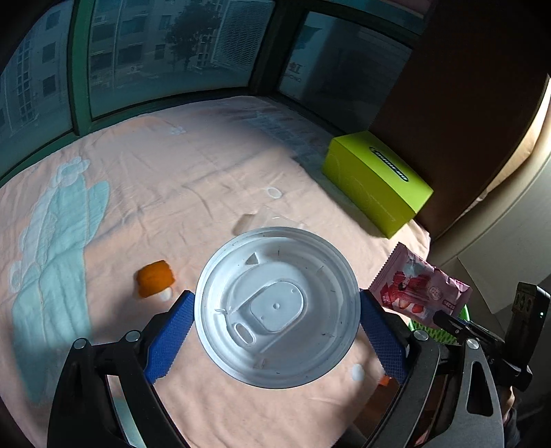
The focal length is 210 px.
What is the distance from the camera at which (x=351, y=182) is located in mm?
382

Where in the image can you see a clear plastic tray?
(265, 221)

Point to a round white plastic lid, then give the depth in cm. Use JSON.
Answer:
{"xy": [277, 307], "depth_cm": 11.2}

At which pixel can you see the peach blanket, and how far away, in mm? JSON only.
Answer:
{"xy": [207, 179], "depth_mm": 326}

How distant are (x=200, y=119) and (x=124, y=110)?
0.232 meters

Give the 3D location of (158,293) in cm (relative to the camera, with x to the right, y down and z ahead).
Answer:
(-12.9, 6.6, 20.5)

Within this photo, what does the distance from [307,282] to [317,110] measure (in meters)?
0.717

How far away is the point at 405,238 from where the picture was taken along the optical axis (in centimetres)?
38.2

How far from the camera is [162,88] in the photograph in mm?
431

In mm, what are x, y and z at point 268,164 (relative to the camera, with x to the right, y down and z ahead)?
(-13, -134, 393)

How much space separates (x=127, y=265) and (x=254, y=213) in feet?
0.629

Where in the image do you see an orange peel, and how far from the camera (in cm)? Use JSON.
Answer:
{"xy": [153, 277], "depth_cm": 19.8}

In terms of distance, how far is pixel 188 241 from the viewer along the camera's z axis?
0.833 feet

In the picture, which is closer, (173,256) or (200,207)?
(173,256)

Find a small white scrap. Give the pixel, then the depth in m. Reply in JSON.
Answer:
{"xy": [357, 372], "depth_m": 0.207}

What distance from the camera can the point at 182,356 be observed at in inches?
6.88

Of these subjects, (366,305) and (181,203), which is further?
(181,203)

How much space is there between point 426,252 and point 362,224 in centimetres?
18.5

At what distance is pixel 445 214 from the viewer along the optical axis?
0.381 metres

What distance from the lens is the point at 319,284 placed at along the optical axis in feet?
0.384

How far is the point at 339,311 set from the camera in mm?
109
